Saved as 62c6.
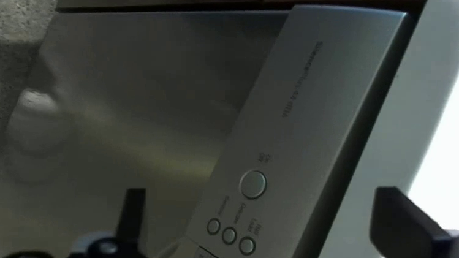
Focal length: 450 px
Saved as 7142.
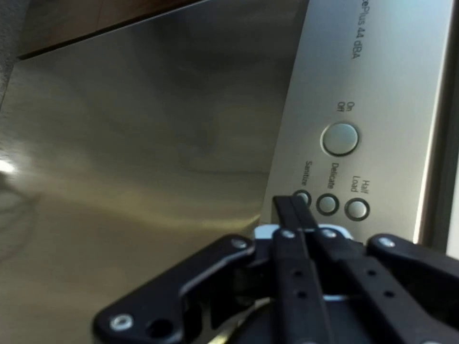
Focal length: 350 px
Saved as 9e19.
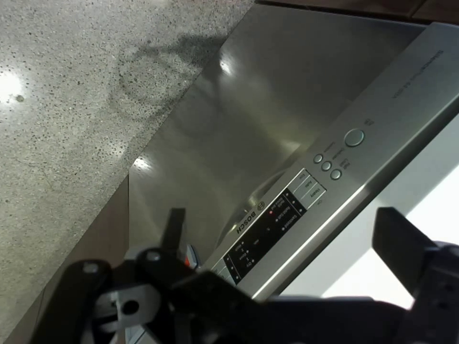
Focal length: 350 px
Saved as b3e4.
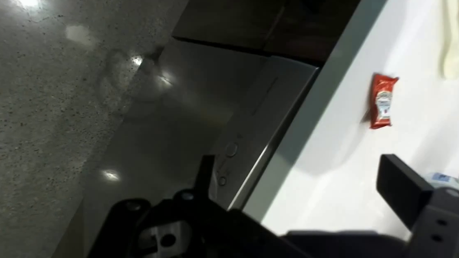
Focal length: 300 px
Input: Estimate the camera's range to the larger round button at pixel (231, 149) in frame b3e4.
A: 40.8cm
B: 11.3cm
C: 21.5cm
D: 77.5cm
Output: A
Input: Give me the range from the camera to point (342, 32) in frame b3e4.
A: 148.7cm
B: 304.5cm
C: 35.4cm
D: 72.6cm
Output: C
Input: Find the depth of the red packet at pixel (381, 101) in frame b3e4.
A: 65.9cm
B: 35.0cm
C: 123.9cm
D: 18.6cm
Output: B
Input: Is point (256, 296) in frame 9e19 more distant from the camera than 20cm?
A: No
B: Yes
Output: B
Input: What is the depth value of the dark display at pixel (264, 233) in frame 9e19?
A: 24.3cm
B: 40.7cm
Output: B
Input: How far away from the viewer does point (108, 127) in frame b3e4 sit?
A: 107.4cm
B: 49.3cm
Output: A
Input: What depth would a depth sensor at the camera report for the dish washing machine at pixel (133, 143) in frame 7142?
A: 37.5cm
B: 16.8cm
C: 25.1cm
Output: A
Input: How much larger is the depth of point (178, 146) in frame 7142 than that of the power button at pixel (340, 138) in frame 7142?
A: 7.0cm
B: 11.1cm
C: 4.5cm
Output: B
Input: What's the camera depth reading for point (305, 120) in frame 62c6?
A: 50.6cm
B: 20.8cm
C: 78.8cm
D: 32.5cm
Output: D
